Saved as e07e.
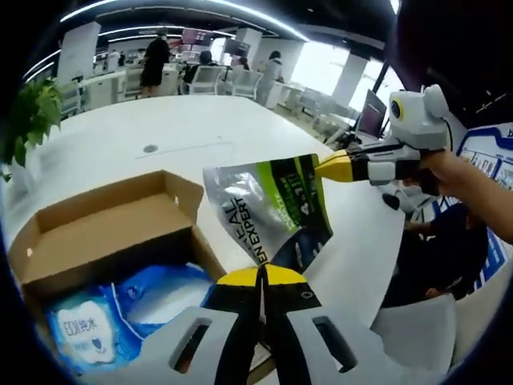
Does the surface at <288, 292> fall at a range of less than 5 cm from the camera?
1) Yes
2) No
2)
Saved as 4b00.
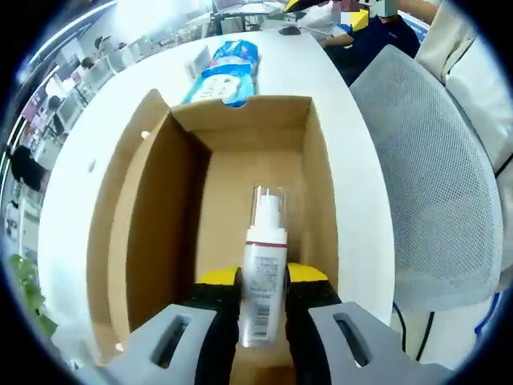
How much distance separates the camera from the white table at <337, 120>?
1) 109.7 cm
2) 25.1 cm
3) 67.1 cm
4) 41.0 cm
2)
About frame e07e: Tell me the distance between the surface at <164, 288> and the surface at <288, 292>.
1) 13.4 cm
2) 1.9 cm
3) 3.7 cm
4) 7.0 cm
1)
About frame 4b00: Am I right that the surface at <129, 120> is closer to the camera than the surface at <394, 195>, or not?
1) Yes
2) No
1)
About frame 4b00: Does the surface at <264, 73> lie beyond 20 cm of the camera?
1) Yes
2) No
1)
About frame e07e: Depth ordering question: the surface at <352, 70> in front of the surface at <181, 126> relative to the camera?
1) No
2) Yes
1)
